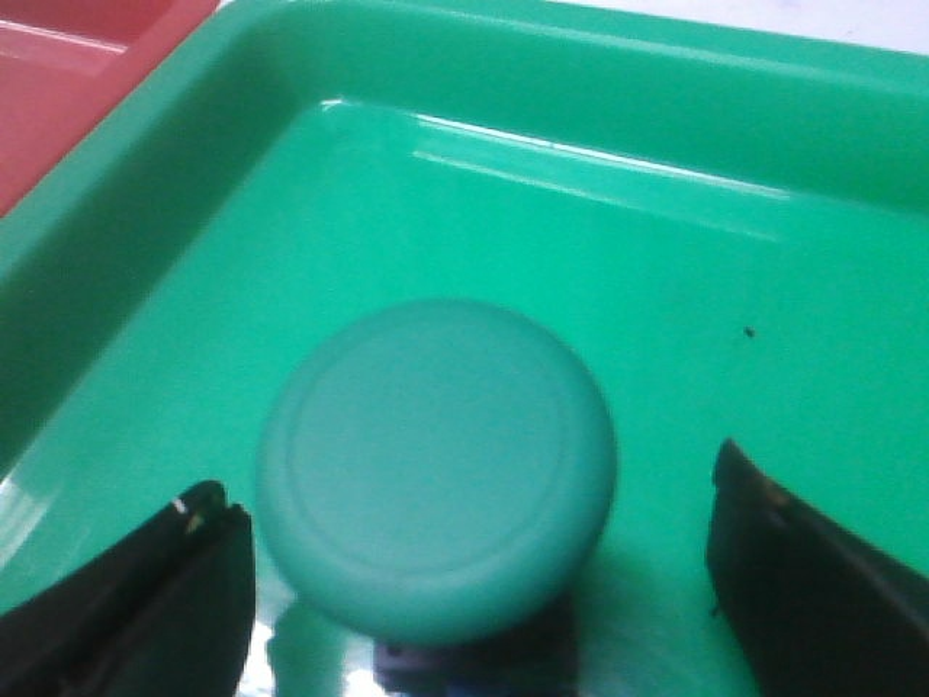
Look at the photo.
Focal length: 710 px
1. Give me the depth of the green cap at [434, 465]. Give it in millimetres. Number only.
72
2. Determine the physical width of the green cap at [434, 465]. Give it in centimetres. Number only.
3.7
